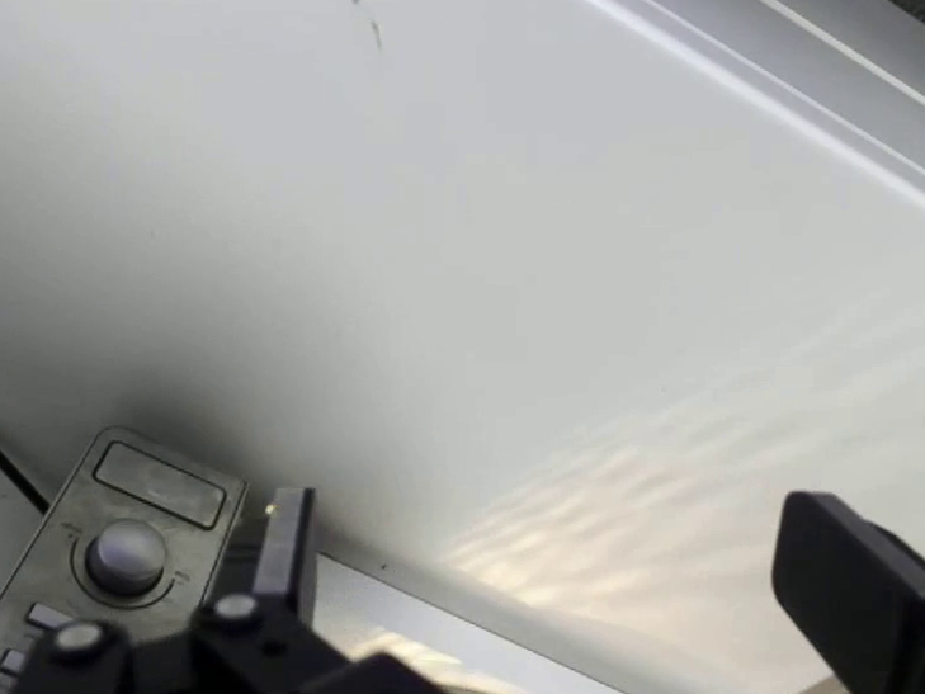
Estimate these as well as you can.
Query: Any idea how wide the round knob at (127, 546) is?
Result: I'd say 0.032 meters.
